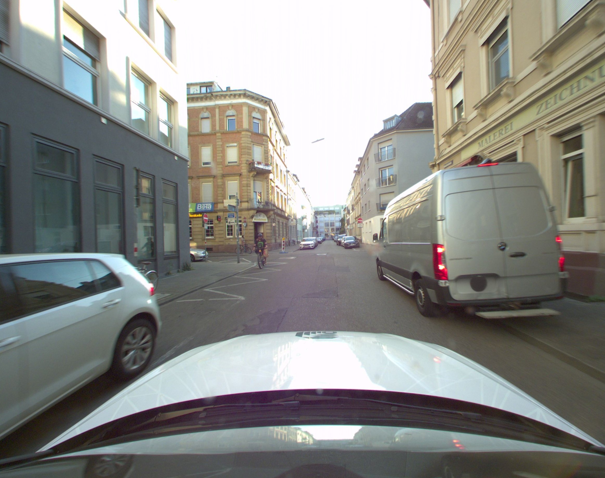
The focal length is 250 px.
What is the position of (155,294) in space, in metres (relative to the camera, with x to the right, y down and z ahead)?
(-1.92, 0.71, 3.41)

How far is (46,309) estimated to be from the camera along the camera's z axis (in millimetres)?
2144

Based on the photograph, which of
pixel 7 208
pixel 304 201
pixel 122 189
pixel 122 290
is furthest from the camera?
pixel 304 201

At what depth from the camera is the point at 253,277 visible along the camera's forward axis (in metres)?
9.80

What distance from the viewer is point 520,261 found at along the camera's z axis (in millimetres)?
3740

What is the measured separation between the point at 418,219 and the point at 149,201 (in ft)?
31.8

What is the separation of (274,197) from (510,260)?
2852 cm

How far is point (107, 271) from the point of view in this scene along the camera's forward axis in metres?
2.91

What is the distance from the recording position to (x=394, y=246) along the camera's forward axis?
6340 mm

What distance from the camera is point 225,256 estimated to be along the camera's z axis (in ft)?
76.2

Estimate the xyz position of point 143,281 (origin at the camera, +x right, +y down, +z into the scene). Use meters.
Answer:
(-2.02, 0.53, 3.32)

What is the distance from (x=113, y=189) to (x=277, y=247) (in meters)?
23.4

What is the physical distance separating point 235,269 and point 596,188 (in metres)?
12.2

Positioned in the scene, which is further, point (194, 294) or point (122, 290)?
point (194, 294)

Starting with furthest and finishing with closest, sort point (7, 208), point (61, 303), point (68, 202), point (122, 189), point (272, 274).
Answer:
1. point (272, 274)
2. point (122, 189)
3. point (68, 202)
4. point (7, 208)
5. point (61, 303)

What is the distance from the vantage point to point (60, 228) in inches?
282

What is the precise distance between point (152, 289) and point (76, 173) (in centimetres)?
586

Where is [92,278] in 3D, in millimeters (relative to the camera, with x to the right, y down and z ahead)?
(-2147, 400, 2707)

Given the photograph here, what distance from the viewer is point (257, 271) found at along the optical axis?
11.7m

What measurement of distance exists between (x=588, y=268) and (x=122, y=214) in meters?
12.1

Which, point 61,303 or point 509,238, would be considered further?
point 509,238

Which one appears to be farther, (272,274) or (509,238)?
(272,274)

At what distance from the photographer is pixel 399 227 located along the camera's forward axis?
589 cm
